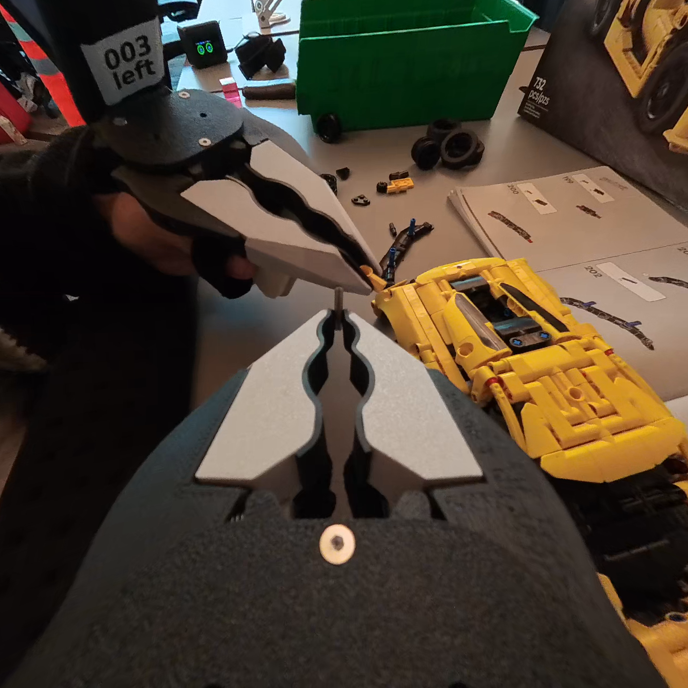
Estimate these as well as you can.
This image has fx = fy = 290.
Operator: distance camera the point at (611, 516)
In cm, please.
Robot: About 13.3 cm.
Operator: Depth of the point at (628, 293) from the viewer? In cm, please.
Robot: About 23.7 cm.
Operator: How much distance separates the camera from the point at (267, 675)? In cm, please.
Robot: About 3.7 cm.
Operator: What's the distance from my viewpoint to the point at (634, 342)? In cm, please.
Robot: About 20.3 cm.
Operator: What's the depth of the point at (347, 44) in this frame? In cm, please.
Robot: About 34.2 cm.
Operator: How far does the camera sit from the point at (283, 344)? In cm, please.
Robot: About 10.8 cm.
Operator: distance the point at (421, 405) and the point at (347, 44)
In cm, please.
Robot: About 45.2 cm.
Operator: How far away from the viewer does the point at (421, 405) sit? In cm, please.
Robot: About 8.2 cm.
